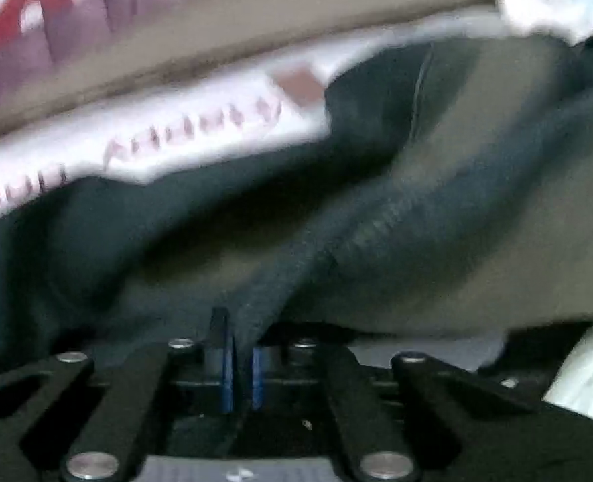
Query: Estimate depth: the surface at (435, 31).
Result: ~50.6 cm.
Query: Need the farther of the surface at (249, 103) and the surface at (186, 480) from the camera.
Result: The surface at (249, 103).
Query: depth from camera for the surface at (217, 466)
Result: ~6.6 cm.
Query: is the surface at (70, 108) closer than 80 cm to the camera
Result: Yes.
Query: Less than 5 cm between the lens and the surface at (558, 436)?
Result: No.
